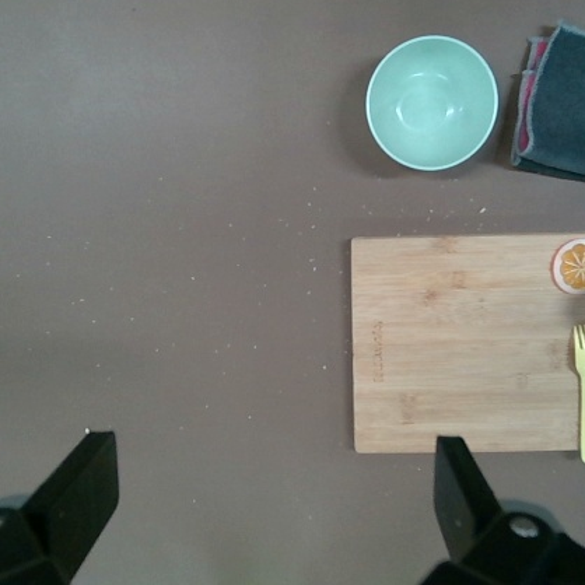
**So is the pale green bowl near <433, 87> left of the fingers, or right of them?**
right

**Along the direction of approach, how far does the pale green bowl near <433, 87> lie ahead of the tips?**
15.0 inches

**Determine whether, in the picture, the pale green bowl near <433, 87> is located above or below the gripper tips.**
above

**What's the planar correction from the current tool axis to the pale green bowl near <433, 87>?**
right 5.0 inches, then up 6.9 inches

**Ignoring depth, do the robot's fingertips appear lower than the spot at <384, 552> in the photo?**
no

